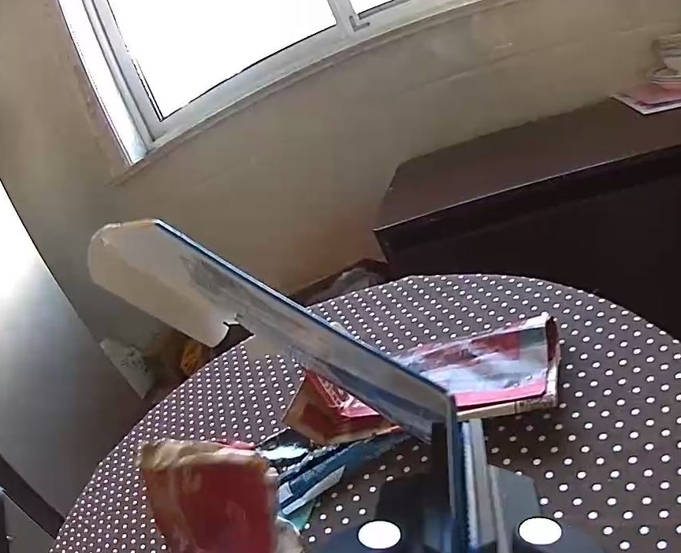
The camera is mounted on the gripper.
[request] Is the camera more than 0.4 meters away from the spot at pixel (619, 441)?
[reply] no
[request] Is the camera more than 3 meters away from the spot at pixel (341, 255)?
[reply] no
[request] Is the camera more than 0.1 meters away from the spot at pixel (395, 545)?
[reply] no
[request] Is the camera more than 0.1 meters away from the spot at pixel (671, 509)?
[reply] yes
